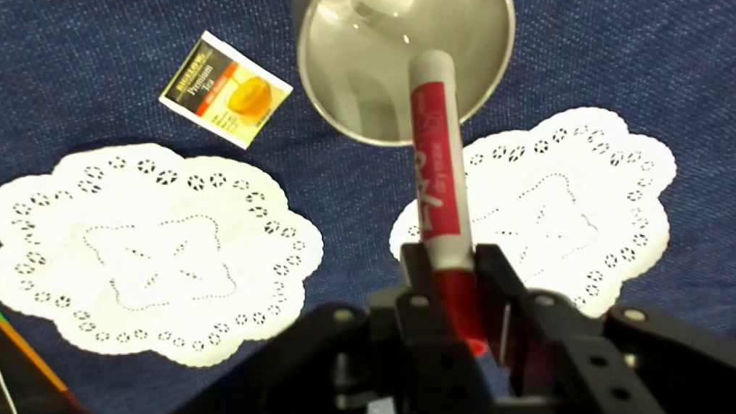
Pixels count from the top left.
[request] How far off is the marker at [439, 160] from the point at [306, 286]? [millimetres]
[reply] About 305 mm
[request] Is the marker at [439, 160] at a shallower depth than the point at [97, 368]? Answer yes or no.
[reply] Yes
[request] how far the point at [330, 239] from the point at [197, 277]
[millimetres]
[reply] About 114 mm
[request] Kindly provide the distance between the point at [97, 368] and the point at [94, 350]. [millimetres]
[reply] About 30 mm
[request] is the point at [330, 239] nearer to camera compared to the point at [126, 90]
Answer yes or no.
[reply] No
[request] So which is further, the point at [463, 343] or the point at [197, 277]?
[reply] The point at [197, 277]
